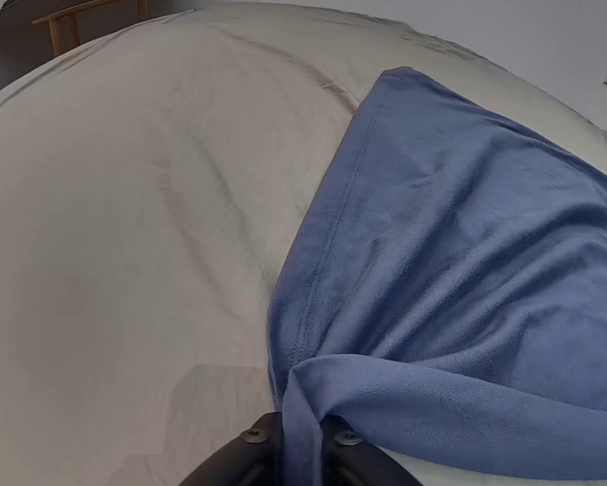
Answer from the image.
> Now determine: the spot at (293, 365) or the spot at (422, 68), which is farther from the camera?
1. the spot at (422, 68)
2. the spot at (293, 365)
1
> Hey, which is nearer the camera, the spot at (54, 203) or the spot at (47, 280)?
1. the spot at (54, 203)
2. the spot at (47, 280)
2
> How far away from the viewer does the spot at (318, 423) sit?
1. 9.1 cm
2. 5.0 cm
1
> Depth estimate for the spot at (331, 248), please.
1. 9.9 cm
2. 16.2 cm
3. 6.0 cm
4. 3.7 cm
2
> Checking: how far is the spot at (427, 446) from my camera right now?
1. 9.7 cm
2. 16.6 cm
1
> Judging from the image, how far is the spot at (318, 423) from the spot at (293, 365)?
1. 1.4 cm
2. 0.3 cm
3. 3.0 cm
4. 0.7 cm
3
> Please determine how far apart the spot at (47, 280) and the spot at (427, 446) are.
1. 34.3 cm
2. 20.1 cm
2
